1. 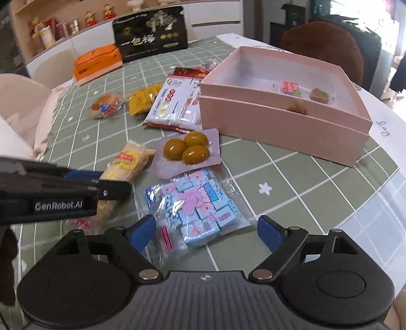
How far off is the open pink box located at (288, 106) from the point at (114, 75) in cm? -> 47.3 cm
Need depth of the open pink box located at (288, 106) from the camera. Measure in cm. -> 17.6 cm
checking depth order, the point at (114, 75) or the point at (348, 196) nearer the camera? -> the point at (348, 196)
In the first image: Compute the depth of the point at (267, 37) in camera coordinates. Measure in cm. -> 241.8 cm
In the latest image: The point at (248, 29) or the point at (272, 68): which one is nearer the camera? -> the point at (272, 68)
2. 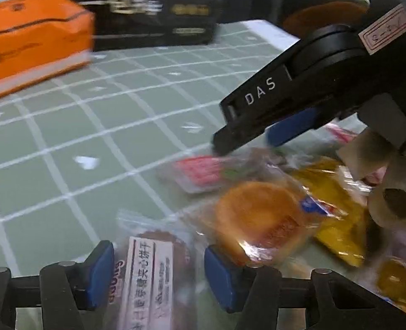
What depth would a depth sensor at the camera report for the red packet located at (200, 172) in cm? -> 23.2 cm
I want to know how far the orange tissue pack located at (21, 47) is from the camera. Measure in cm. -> 24.8 cm
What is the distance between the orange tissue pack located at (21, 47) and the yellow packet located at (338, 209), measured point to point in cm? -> 30.6 cm
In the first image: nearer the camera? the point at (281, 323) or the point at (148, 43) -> the point at (281, 323)
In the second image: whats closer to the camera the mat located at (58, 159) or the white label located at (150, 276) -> the white label
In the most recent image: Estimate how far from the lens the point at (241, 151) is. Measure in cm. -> 25.7 cm
